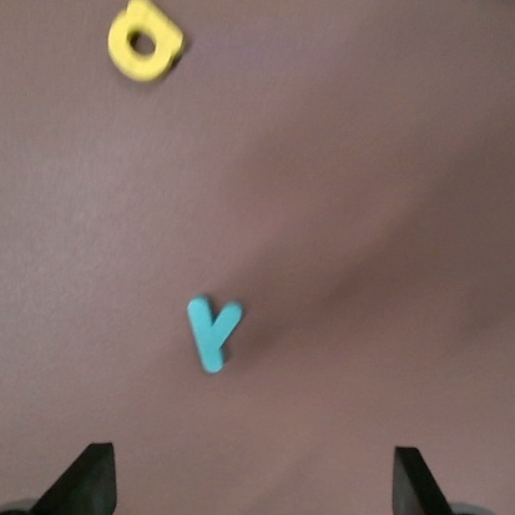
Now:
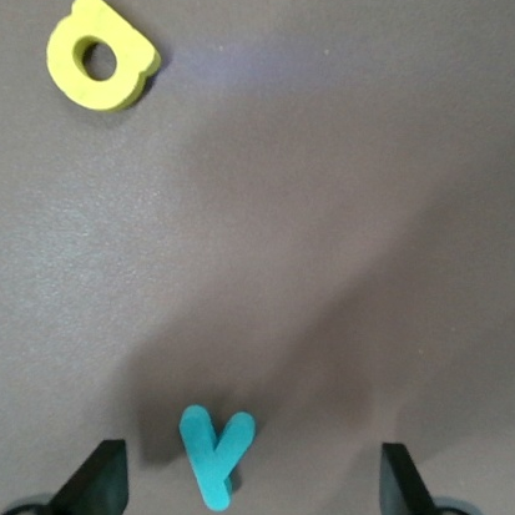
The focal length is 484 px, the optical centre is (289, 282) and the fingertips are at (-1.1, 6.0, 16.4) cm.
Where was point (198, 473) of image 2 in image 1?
[199, 343]
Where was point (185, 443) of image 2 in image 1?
[190, 321]
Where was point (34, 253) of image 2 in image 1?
[87, 180]
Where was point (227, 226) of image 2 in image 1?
[228, 163]
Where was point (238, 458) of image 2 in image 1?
[229, 332]
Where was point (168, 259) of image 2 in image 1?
[184, 186]
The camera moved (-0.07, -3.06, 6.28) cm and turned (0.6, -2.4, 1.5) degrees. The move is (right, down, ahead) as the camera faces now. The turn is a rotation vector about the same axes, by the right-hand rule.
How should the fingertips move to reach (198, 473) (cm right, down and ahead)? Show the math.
Match in image 1: (199, 343)
Lens distortion: small
Corrected for the turn = (199, 343) rotated by (-0.6, 2.4, -1.5) degrees = (221, 350)
Disparity in y = 350 - 473 = -123 px
Pixels from centre = 350 - 282 = 68 px
Depth = (focal length * move down - pixels from centre * move ahead) / disparity = (484 * (-3.06) - 68 * 6.28) / (-123) = (-1481.04 - 427.04) / (-123) = -1908.08 / (-123) = 15.5 cm
Right of the camera = (x - centre x) * depth / focal length = (198 - 289) * 15.5 / 484 = -2.9 cm
Down from the camera = (y - centre y) * depth / focal length = (473 - 282) * 15.5 / 484 = 6.1 cm
Offset = (right, down, depth) - fingertips = (-2.9, 6.1, 15.5) - (-1.1, 6.0, 16.4) = (-1.8, 0.1, -0.9) cm
Between the fingers? yes
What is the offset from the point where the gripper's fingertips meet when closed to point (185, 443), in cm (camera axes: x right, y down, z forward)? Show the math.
Match in image 1: (190, 321)
Lens distortion: small
Corrected for the turn = (190, 321) rotated by (-0.6, 2.4, -1.5) degrees = (212, 328)
Disparity in y = 328 - 443 = -115 px
Pixels from centre = 328 - 282 = 46 px
Depth = (focal length * move down - pixels from centre * move ahead) / disparity = (484 * (-3.06) - 46 * 6.28) / (-115) = (-1481.04 - 288.88) / (-115) = -1769.92 / (-115) = 15.4 cm
Right of the camera = (x - centre x) * depth / focal length = (185 - 289) * 15.4 / 484 = -3.3 cm
Down from the camera = (y - centre y) * depth / focal length = (443 - 282) * 15.4 / 484 = 5.1 cm
Offset = (right, down, depth) - fingertips = (-3.3, 5.1, 15.4) - (-1.1, 6.0, 16.4) = (-2.2, -0.9, -1.0) cm
Between the fingers? maybe
